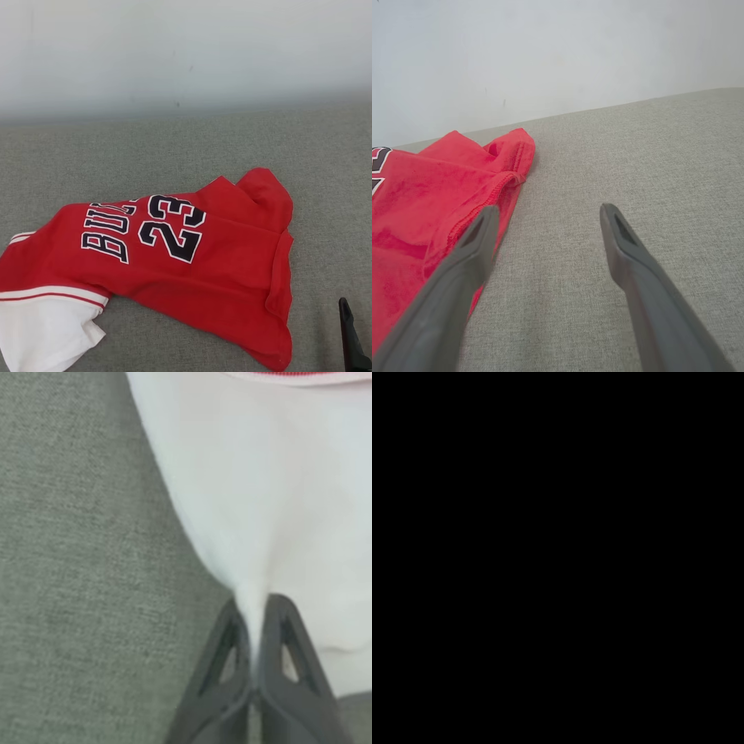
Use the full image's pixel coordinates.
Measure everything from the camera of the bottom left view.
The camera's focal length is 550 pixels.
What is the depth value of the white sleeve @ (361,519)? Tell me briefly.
The white sleeve @ (361,519) sits about 5.8 inches away.
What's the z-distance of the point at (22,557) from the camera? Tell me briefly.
The camera is 5.8 inches from the point at (22,557).
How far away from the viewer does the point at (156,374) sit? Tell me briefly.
The point at (156,374) sits about 6.6 inches away.
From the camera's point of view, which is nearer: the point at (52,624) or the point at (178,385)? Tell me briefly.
The point at (52,624).
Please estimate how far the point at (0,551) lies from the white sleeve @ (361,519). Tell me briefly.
My estimate is 3.9 inches.
